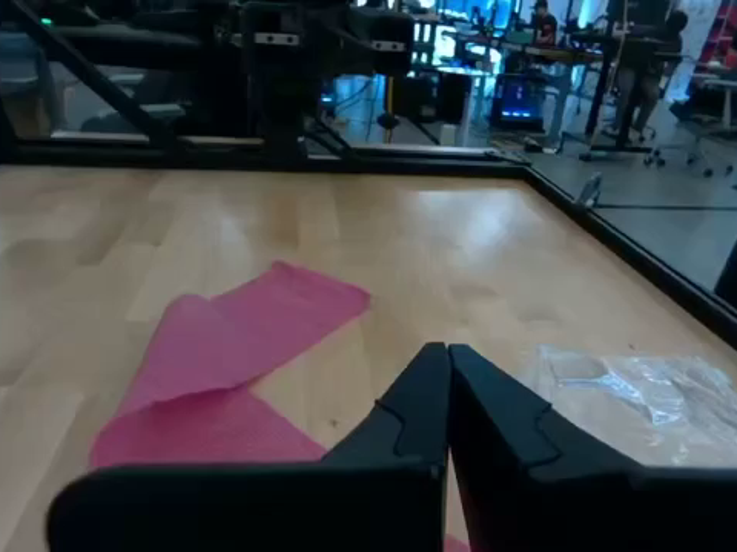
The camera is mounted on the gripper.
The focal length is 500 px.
farther target (the surface at (489, 419), the surface at (59, 511)) = surface at (489, 419)
depth at the surface at (736, 229) (mm) = 2952
camera range to the surface at (727, 167) (mm) = 3981
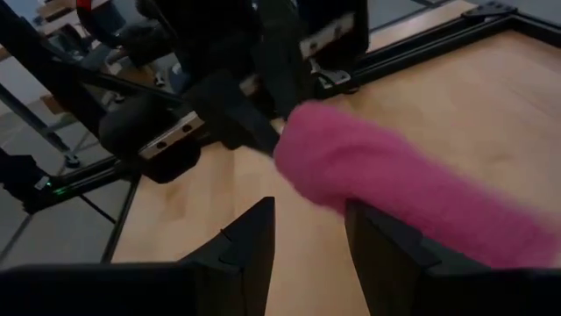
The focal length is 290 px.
farther target (the surface at (216, 113), the surface at (272, 236)) = surface at (216, 113)
depth at the surface at (237, 236) (mm) = 72
camera range to the surface at (394, 228) (mm) = 77
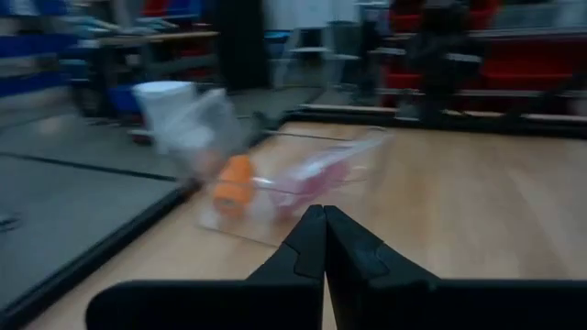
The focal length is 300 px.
farther target (the surface at (225, 53), the surface at (241, 107)) = surface at (225, 53)
depth at the surface at (92, 33) (mm) = 3107
camera range to the surface at (362, 73) (mm) = 3040
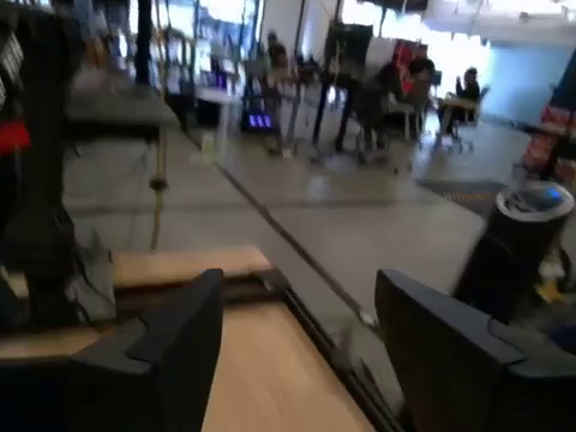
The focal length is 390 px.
farther target (the surface at (280, 397), the surface at (85, 207)) = surface at (85, 207)
depth at the surface at (419, 67) (mm) = 4405
camera range to the surface at (130, 358) (mm) = 58
